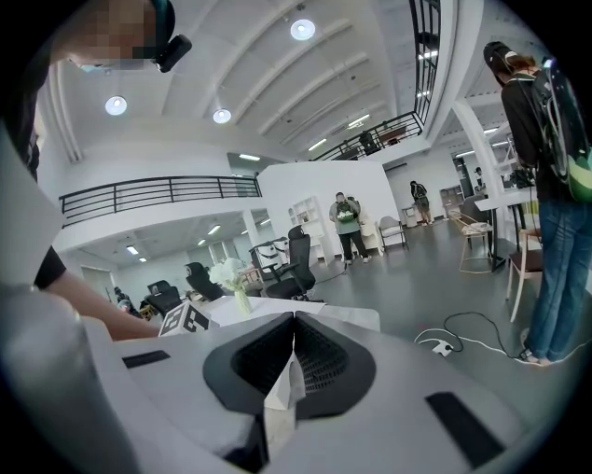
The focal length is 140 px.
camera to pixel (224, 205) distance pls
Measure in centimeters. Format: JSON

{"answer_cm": 374.2}

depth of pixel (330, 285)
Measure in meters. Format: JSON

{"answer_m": 2.414}

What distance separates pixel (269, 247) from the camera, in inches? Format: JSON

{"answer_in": 160.8}

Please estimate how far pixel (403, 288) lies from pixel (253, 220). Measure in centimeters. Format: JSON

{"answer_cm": 430.5}

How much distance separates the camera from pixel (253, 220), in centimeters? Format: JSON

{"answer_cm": 453.6}

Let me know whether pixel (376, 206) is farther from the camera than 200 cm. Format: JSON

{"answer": true}

